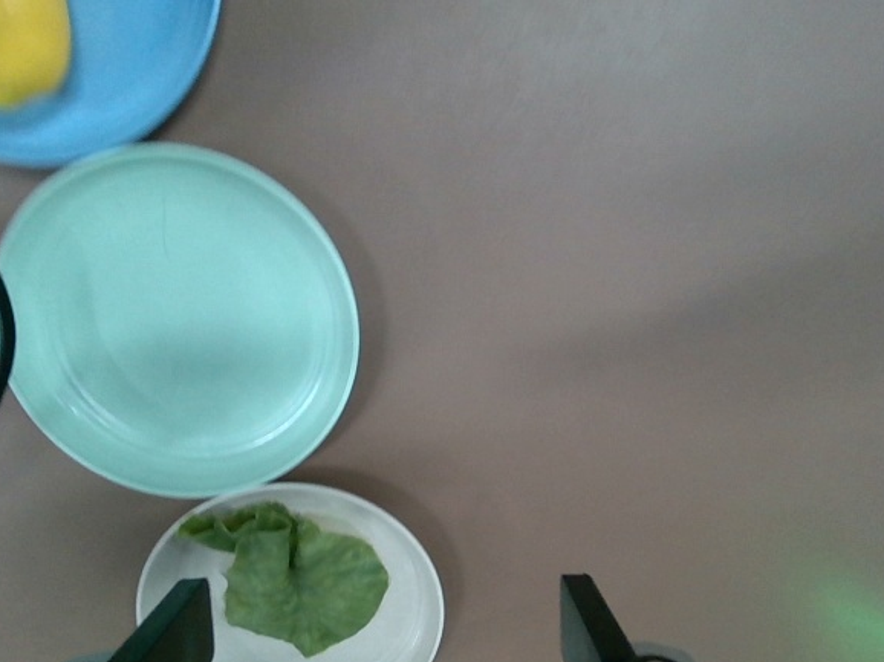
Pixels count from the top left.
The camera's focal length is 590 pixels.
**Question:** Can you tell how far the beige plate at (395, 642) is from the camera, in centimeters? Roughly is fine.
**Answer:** Depth: 41 cm.

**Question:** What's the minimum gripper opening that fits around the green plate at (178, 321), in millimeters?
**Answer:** Best guess: 191 mm.

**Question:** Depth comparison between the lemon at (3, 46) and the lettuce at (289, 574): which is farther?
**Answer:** The lettuce, by depth.

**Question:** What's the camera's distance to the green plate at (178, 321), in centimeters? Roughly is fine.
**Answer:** The green plate at (178, 321) sits about 34 cm away.

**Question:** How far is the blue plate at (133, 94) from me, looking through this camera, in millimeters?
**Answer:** Looks like 300 mm.

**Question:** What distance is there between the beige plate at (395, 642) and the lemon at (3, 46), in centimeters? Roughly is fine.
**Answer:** My estimate is 41 cm.

